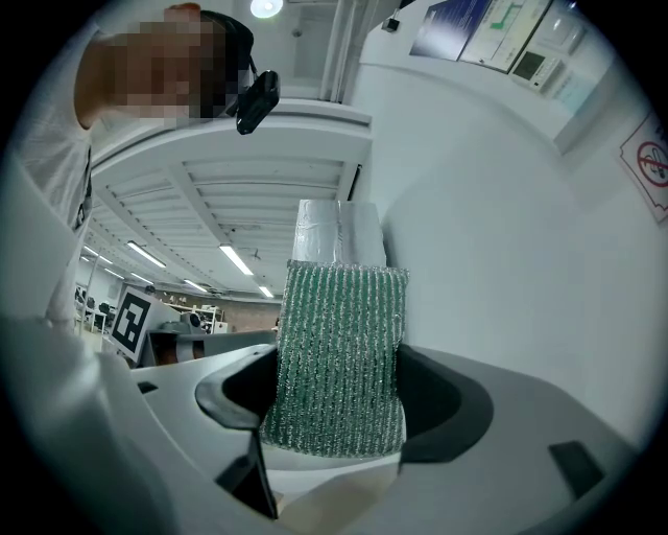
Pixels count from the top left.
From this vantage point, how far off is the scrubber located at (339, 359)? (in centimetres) 9.5 cm.
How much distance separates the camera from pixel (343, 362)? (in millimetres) 94 mm.
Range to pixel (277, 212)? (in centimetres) 196.6 cm.
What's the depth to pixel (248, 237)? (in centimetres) 242.7 cm.
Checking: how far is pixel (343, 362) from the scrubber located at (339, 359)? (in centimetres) 0.3 cm.
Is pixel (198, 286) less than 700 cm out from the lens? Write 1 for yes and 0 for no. 1
